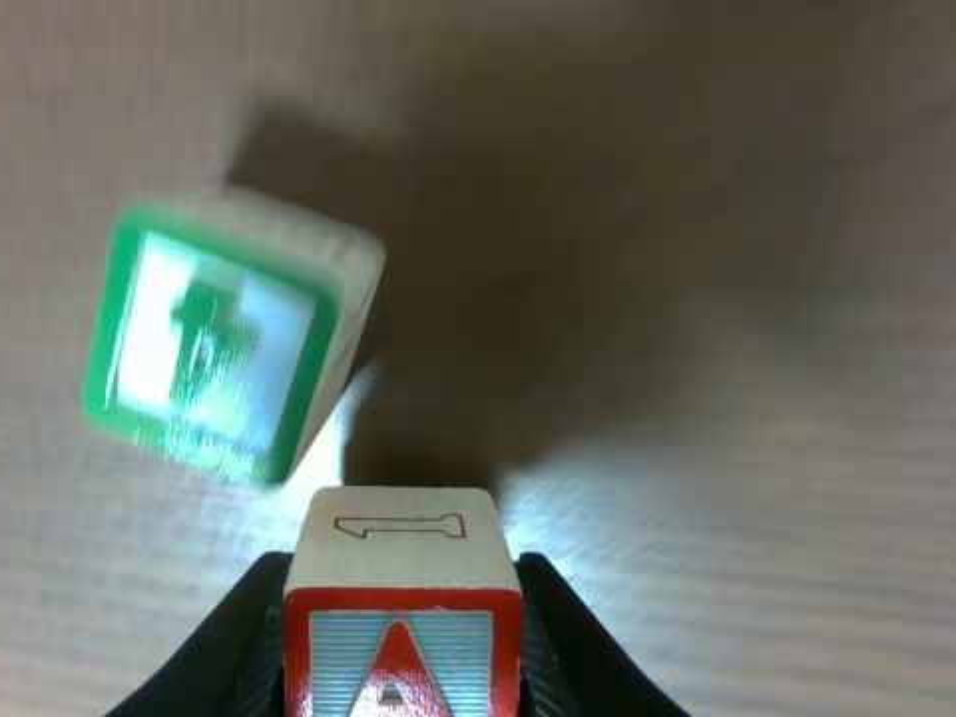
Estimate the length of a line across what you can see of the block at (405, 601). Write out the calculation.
True size ≈ 2.9 cm
Edges: (285, 601), (520, 601)
Size in pixels = 520 − 285 = 235 px
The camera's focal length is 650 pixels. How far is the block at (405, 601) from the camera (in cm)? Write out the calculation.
Distance = focal length × true size / size in pixels = 650 × 2.9 / 235 = 8.0 cm
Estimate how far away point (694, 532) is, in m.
0.111
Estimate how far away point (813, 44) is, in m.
0.089
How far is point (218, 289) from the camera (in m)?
0.077
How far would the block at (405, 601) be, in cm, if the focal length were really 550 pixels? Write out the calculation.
Distance = focal length × true size / size in pixels = 550 × 2.9 / 235 = 6.8 cm
